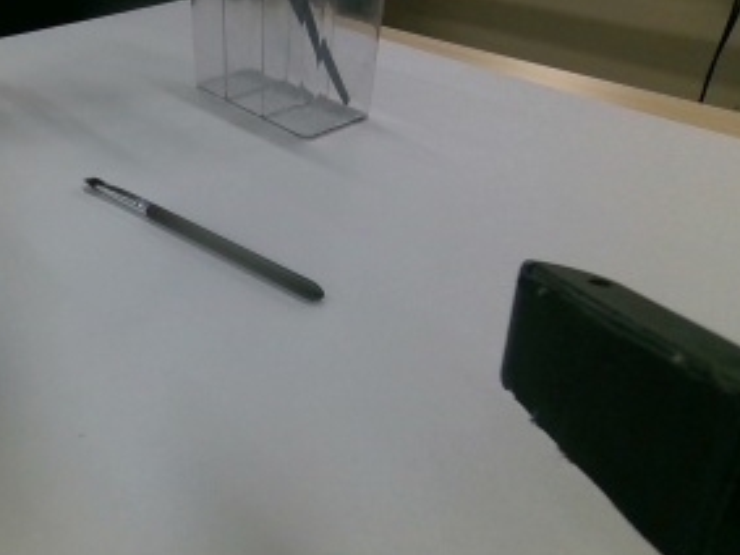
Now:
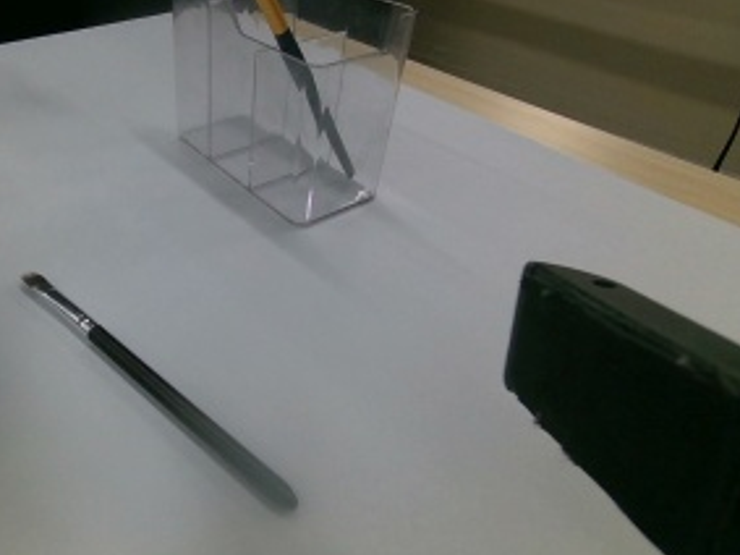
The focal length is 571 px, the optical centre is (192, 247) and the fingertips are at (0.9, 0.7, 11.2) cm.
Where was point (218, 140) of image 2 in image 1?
[233, 86]
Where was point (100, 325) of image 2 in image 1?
[155, 205]
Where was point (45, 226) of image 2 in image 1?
[95, 152]
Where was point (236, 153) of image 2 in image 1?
[250, 93]
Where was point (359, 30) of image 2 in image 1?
out of view
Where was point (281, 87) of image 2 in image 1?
[283, 34]
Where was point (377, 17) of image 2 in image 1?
out of view
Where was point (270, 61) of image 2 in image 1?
[276, 2]
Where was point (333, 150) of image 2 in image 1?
[330, 79]
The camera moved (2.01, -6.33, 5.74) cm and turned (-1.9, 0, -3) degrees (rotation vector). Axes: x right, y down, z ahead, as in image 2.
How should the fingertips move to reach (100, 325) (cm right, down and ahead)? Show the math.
In image 1: (155, 205)
Lens distortion: small
With the camera's turn undone = (155, 205) rotated by (1.9, 0, 3) degrees = (158, 184)
Shift in y = 184 - 325 = -141 px
Pixels from centre = 184 - 247 = -63 px
Depth = (focal length * move down - pixels from centre * move ahead) / shift = (571 * (-6.33) - (-63) * 5.74) / (-141) = (-3614.43 - (-361.62)) / (-141) = -3252.81 / (-141) = 23.1 cm
Right of the camera = (x - centre x) * depth / focal length = (100 - 192) * 23.1 / 571 = -3.7 cm
Down from the camera = (y - centre y) * depth / focal length = (325 - 247) * 23.1 / 571 = 3.2 cm
From the fingertips = (right, down, depth) - fingertips = (-3.7, 3.2, 23.1) - (0.9, 0.7, 11.2) = (-4.6, 2.5, 11.9) cm
Between the fingers? no
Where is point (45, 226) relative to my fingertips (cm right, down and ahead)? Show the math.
In image 1: (95, 152)
Lens distortion: small
With the camera's turn undone = (95, 152) rotated by (1.9, 0, 3) degrees = (100, 127)
Shift in y = 127 - 226 = -99 px
Pixels from centre = 127 - 247 = -120 px
Depth = (focal length * move down - pixels from centre * move ahead) / shift = (571 * (-6.33) - (-120) * 5.74) / (-99) = (-3614.43 - (-688.8)) / (-99) = -2925.63 / (-99) = 29.6 cm
Right of the camera = (x - centre x) * depth / focal length = (45 - 192) * 29.6 / 571 = -7.6 cm
Down from the camera = (y - centre y) * depth / focal length = (226 - 247) * 29.6 / 571 = -1.1 cm
From the fingertips = (right, down, depth) - fingertips = (-7.6, -1.1, 29.6) - (0.9, 0.7, 11.2) = (-8.5, -1.8, 18.4) cm
Between the fingers? no
